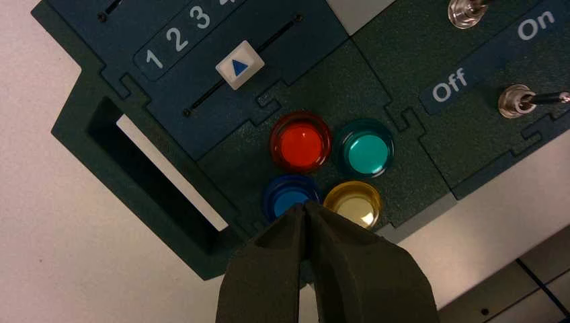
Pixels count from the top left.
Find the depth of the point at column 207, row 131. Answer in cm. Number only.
14.6
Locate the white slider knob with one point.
column 239, row 65
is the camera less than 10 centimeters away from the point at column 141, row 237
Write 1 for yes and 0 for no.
0
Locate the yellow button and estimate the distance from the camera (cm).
column 353, row 204, 15.0 centimeters
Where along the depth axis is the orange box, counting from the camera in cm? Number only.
Not found.
